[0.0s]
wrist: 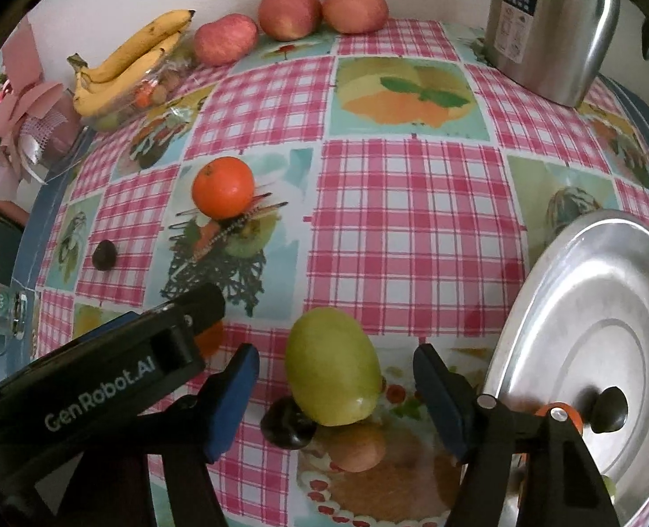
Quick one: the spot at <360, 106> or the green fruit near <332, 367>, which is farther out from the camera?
The spot at <360, 106>.

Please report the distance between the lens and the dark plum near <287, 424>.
About 10 cm.

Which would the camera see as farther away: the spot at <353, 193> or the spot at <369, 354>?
The spot at <353, 193>.

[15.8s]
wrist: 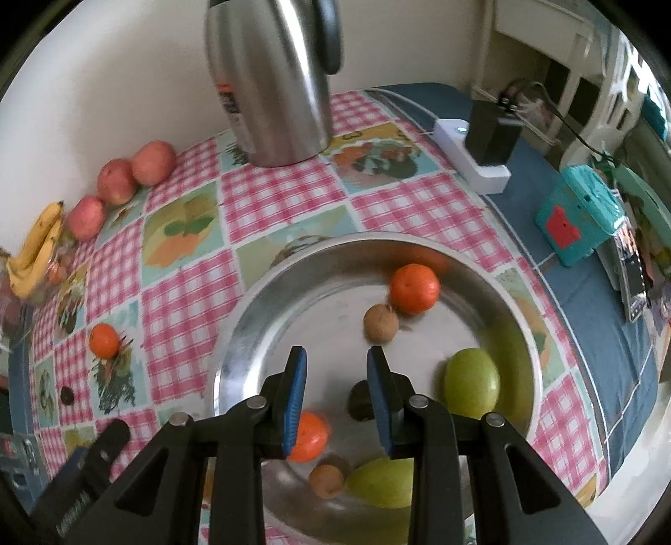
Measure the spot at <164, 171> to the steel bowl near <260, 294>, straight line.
About 29 cm.

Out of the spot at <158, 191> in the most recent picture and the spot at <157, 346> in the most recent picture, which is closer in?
The spot at <157, 346> in the most recent picture.

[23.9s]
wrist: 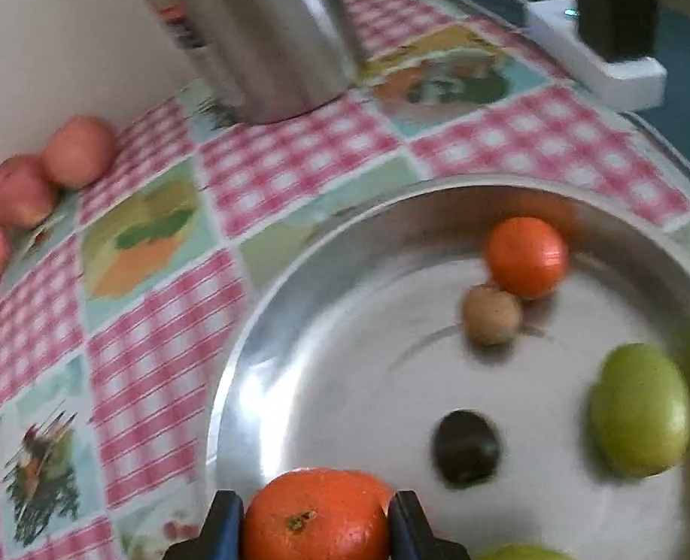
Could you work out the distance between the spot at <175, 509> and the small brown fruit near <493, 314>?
About 18 cm.

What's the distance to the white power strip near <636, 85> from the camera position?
About 23 cm.

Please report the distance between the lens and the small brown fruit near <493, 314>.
About 18 cm.

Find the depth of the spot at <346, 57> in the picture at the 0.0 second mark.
About 21 cm.

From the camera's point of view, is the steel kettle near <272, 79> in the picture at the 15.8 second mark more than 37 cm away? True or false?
False.

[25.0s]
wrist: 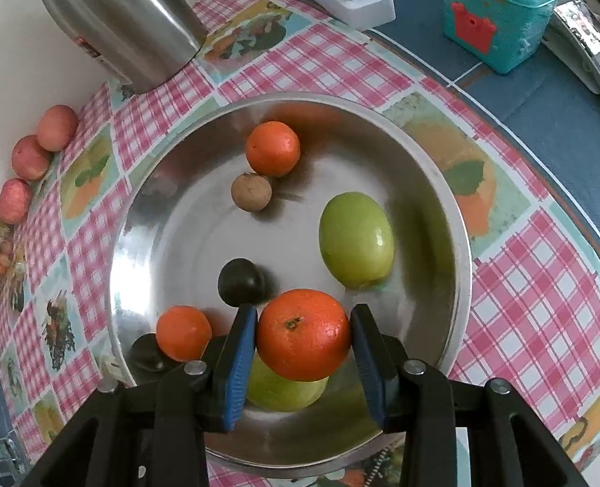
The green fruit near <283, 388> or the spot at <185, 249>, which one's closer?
The green fruit near <283, 388>.

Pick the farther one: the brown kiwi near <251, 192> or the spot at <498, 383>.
The brown kiwi near <251, 192>.

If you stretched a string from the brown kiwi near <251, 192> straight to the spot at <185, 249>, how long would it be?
About 7 cm.

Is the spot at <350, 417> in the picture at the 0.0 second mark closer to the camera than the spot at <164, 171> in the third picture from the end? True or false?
True.

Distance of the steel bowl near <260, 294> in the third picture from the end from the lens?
About 18 cm.

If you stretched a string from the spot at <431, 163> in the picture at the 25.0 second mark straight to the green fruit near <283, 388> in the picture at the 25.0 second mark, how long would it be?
About 14 cm.

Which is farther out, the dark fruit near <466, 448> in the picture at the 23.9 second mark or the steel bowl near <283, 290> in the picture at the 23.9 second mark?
The steel bowl.

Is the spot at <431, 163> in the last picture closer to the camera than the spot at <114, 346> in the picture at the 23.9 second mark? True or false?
True.

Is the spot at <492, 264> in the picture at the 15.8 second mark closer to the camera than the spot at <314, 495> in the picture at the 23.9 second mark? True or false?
False.

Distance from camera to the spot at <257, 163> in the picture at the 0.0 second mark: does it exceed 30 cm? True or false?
False.

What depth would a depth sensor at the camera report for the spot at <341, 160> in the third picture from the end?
About 27 cm.

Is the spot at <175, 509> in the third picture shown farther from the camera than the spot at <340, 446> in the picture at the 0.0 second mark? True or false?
True.

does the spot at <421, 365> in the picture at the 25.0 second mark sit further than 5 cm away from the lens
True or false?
True.

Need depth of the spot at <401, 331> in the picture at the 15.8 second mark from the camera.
About 19 cm.

